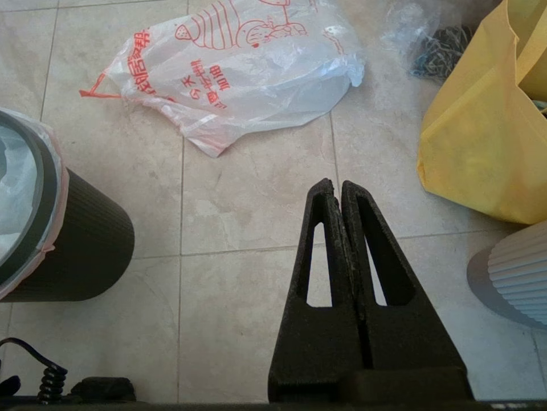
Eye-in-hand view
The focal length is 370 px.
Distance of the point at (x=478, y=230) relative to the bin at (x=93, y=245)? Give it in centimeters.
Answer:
About 65.2cm.
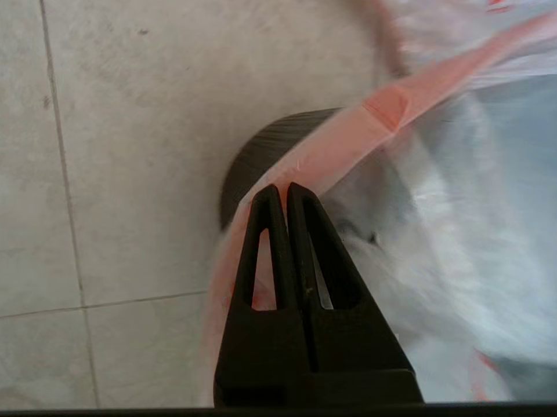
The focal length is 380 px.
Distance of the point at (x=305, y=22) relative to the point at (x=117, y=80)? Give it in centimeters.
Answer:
About 18.5cm.
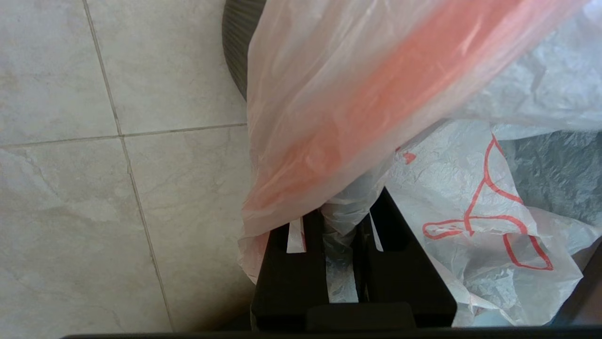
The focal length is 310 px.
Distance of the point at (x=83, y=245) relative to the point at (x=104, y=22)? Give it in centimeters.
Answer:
About 26.0cm.
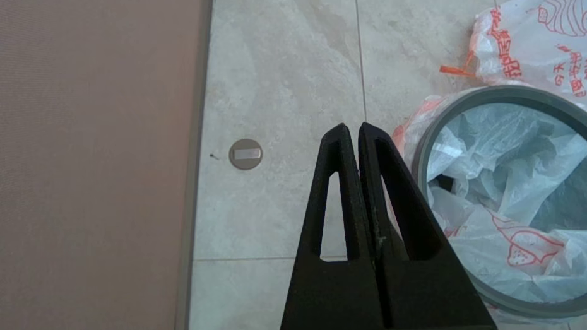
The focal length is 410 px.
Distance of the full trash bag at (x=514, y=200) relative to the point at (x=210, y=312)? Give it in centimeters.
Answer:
About 47.4cm.
